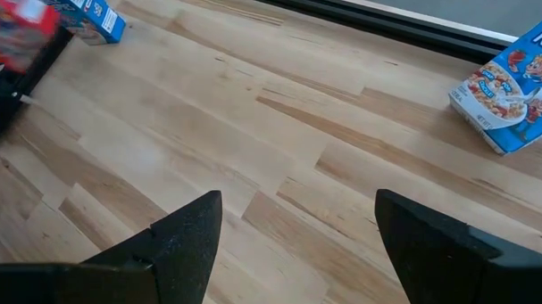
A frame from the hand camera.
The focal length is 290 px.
farthest of the table at (291, 232) and the surface at (185, 223):
the table at (291, 232)
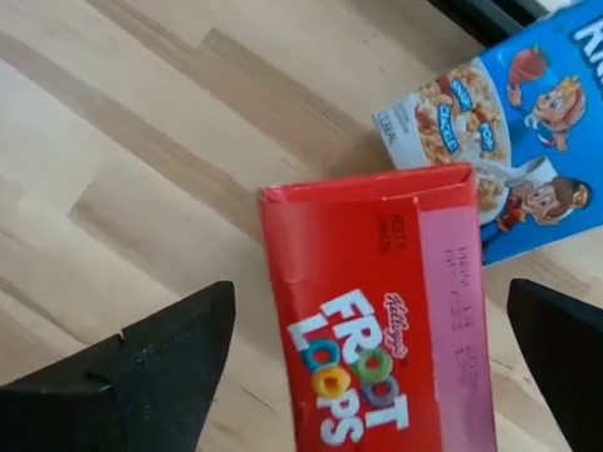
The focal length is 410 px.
farthest of the red cereal box at (382, 313) and the blue box at (582, 113):
the blue box
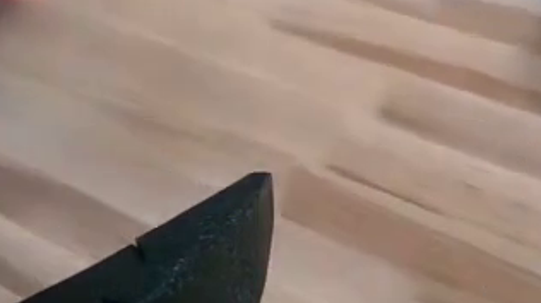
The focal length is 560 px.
farthest of the surface at (535, 173) and the surface at (264, 136):
the surface at (264, 136)
